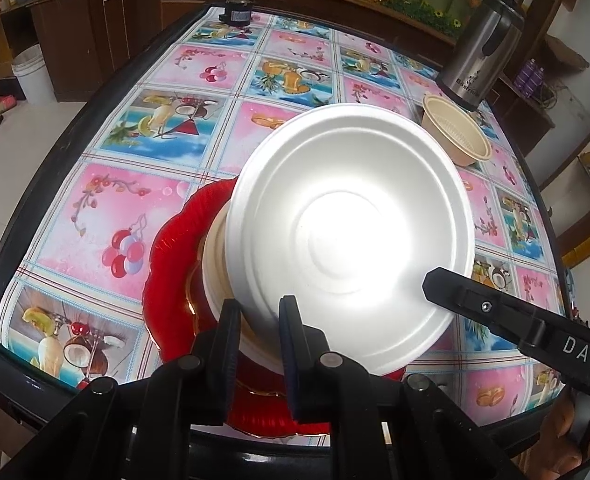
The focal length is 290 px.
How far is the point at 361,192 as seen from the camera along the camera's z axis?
0.534 ft

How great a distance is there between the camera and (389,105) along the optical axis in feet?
1.418

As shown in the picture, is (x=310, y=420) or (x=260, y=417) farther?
(x=260, y=417)

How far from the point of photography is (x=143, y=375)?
6.97 inches

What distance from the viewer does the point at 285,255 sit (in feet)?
0.493

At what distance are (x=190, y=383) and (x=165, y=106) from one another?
0.349 meters

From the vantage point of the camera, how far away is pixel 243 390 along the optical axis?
16.8 cm

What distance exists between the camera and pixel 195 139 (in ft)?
0.973

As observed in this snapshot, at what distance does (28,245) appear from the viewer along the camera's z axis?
18.8 cm

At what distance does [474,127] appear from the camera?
0.417 m

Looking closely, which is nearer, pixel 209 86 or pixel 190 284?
pixel 190 284

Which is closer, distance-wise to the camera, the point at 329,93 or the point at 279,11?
the point at 329,93

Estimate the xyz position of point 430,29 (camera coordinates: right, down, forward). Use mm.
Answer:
(707, -1004, 1018)

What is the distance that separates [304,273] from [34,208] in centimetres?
27.9

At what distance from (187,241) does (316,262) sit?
0.097 m

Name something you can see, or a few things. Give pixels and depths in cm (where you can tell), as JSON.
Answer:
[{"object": "steel thermos", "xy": [482, 51]}, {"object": "white foam plate", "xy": [347, 224], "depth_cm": 16.4}, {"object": "red scalloped plate", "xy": [174, 261], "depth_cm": 18.7}]

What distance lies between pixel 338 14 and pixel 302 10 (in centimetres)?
16.6

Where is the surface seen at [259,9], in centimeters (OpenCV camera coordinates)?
(-6.7, -56.8, 54.0)
